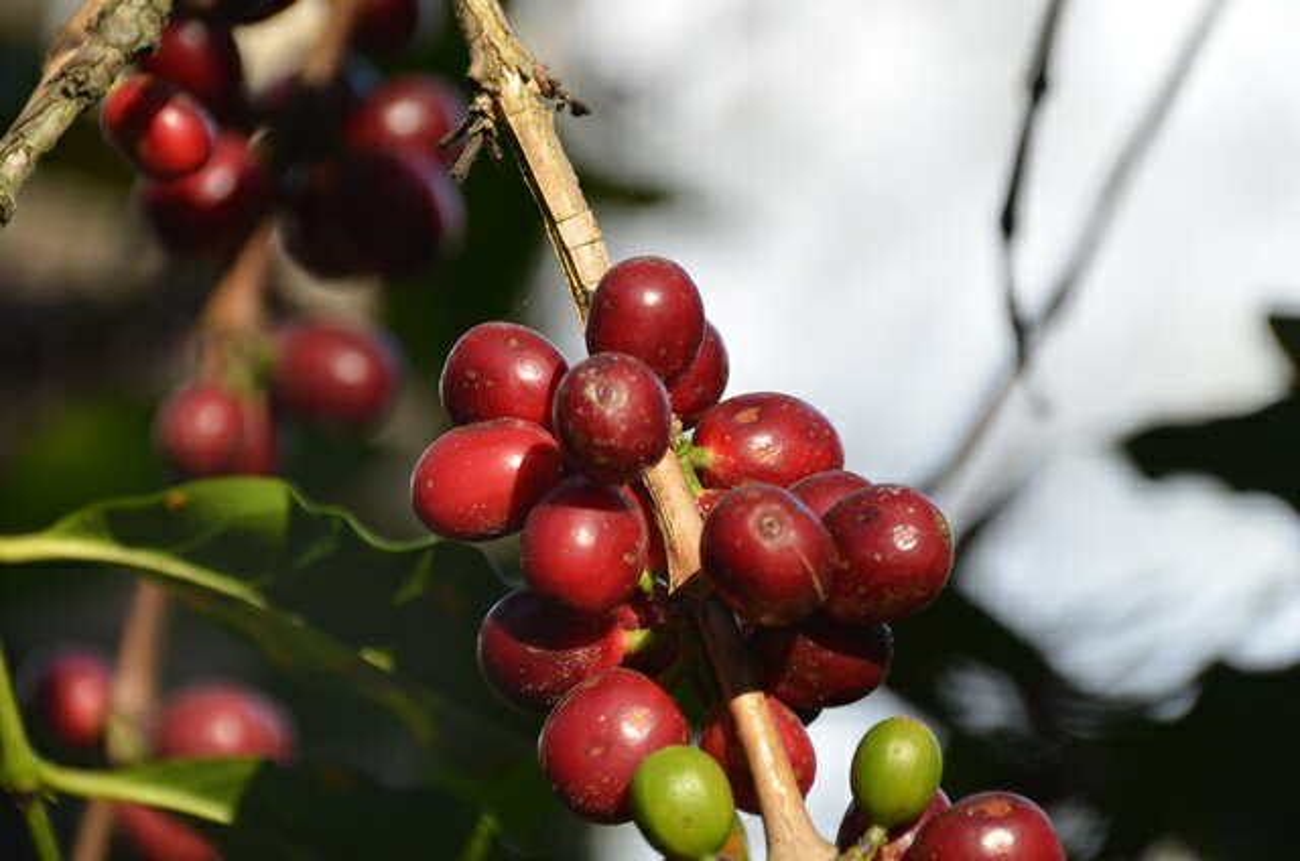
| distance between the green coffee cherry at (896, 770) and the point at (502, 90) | 3.1in. |
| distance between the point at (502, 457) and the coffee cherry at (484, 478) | 0.1in. |
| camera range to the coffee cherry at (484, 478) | 10.3in. |
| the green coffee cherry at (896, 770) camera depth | 9.8in. |
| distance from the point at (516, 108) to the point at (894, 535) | 2.3in. |
